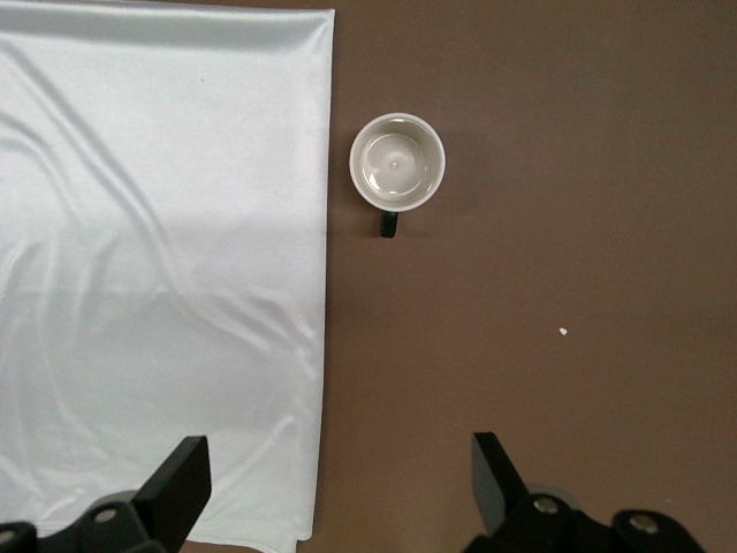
Report fingertip-to-mug at pixel column 397, row 160 range. The mug at pixel column 397, row 160 is 40.7 centimetres away.
